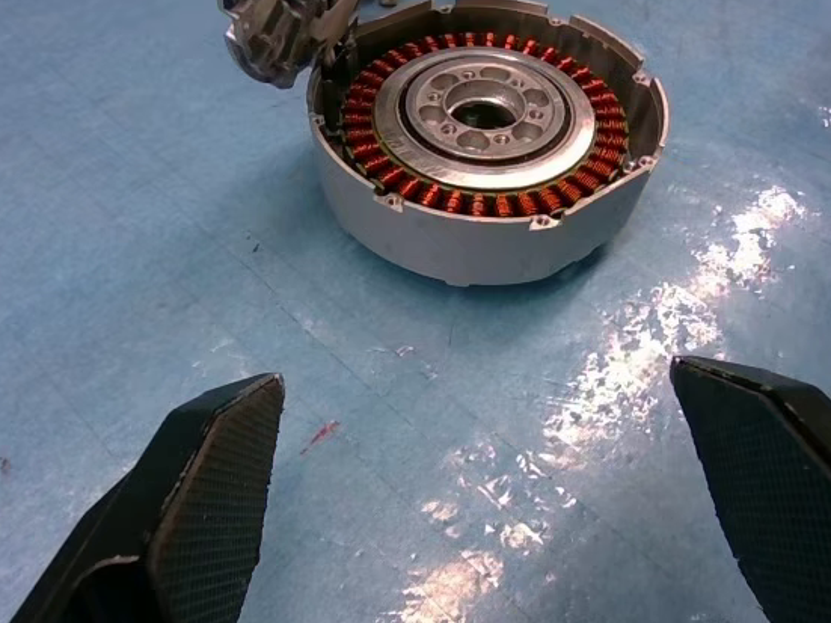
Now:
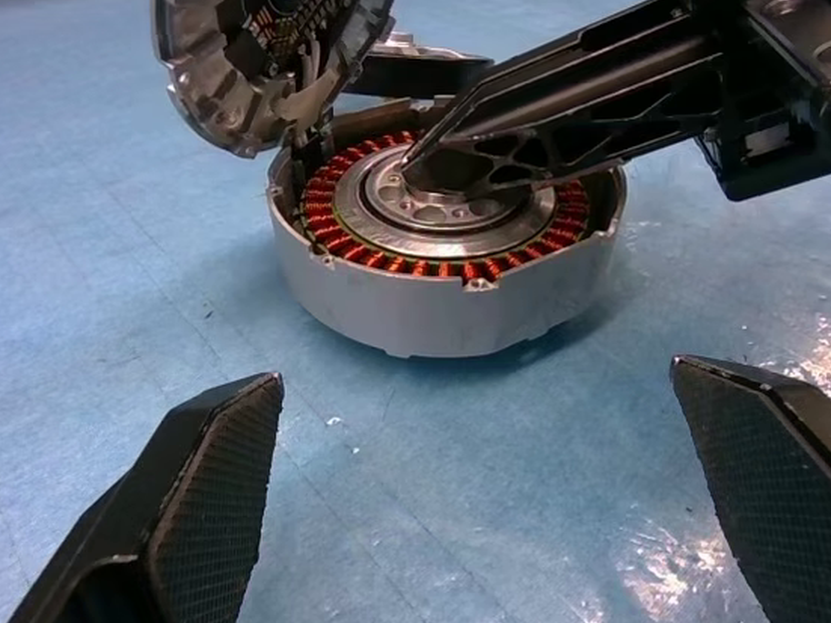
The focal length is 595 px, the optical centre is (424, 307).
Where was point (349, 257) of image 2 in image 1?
[406, 193]
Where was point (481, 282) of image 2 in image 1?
[544, 219]
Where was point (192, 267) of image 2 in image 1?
[222, 196]
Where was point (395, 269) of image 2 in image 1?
[455, 206]
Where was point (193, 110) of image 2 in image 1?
[246, 52]
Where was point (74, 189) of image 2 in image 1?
[64, 109]
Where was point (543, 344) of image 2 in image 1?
[585, 260]
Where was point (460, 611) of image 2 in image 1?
[547, 510]
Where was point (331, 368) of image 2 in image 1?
[389, 297]
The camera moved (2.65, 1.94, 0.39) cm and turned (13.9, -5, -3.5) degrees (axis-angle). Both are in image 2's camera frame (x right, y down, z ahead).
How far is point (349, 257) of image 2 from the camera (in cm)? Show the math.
In image 1: (406, 193)
Lens distortion: small
Corrected for the turn = (406, 193) rotated by (-13.9, 5, 3.5) degrees = (461, 339)
Disparity in x = 461 − 349 = 112 px
Pixels from centre = 461 − 424 = 37 px
Depth = (focal length × move right − pixels from centre × move ahead) / disparity = (595 × 2.65 − 37 × 0.39) / 112 = (1576.75 − 14.43) / 112 = 1562.32 / 112 = 13.9 cm
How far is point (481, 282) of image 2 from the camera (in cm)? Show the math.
In image 1: (544, 219)
Lens distortion: small
Corrected for the turn = (544, 219) rotated by (-13.9, 5, 3.5) degrees = (599, 373)
Disparity in x = 599 − 481 = 118 px
Pixels from centre = 599 − 424 = 175 px
Depth = (focal length × move right − pixels from centre × move ahead) / disparity = (595 × 2.65 − 175 × 0.39) / 118 = (1576.75 − 68.25) / 118 = 1508.5 / 118 = 12.8 cm
